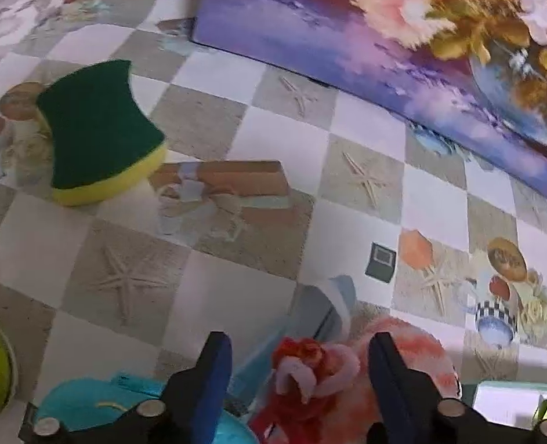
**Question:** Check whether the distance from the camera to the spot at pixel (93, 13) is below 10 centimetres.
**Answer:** nope

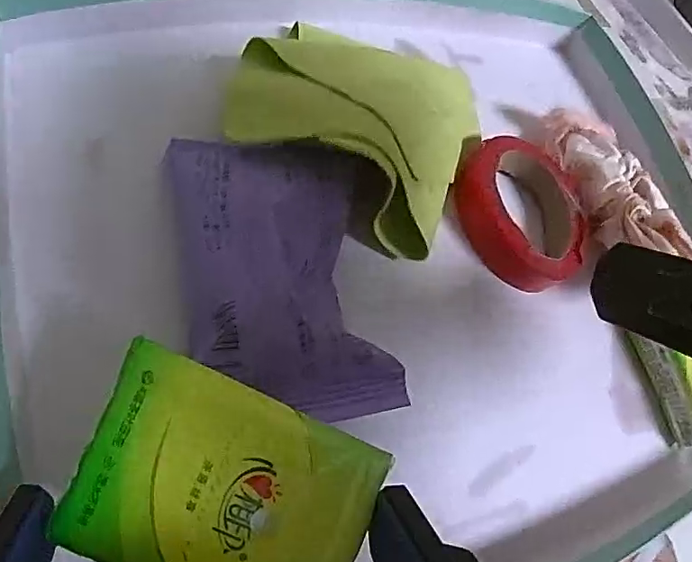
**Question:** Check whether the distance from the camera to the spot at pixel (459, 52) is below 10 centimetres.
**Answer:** nope

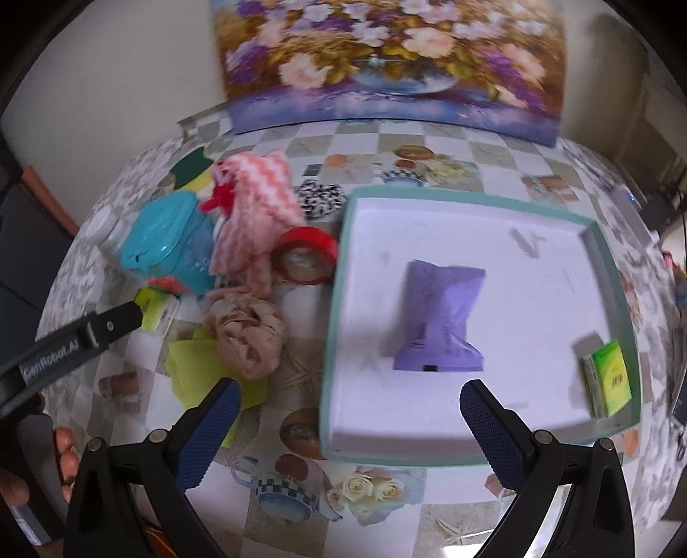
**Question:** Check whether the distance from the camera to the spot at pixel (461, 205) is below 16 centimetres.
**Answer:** nope

